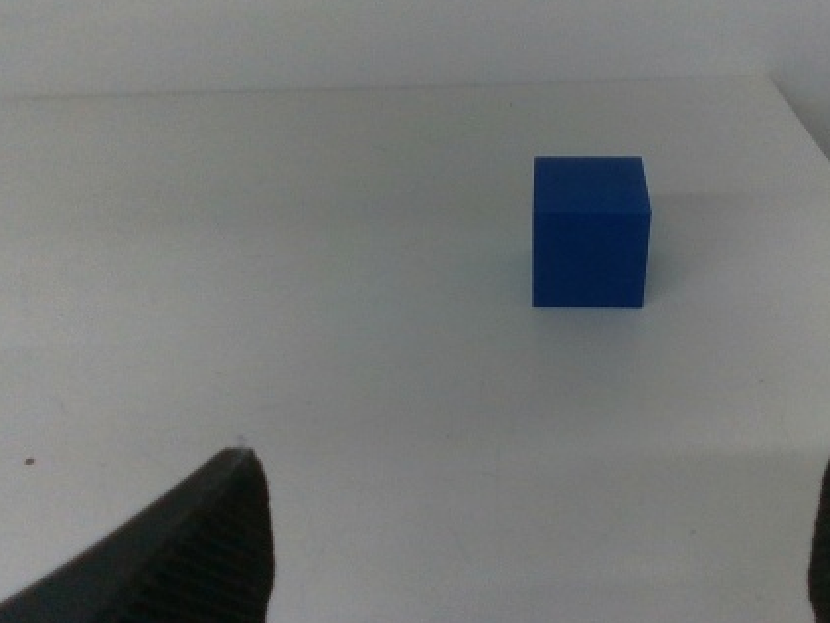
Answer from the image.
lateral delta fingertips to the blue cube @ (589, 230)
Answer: 33 mm to the right
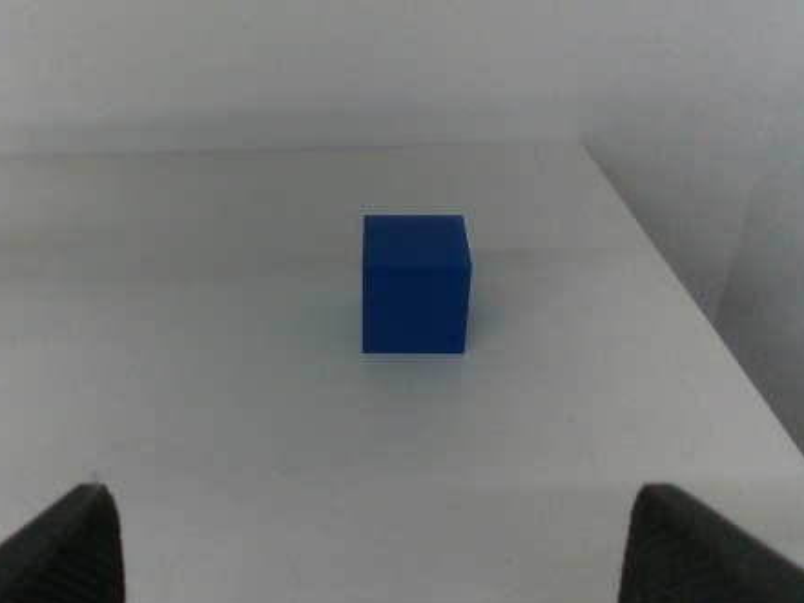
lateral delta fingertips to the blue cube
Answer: 33 mm to the right
